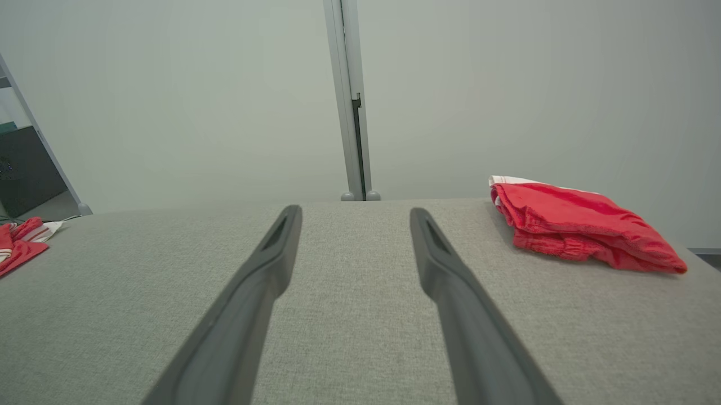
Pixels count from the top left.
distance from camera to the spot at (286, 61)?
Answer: ~62.0 centimeters.
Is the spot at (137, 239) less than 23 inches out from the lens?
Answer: Yes.
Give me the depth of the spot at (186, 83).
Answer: ~67.8 centimeters.
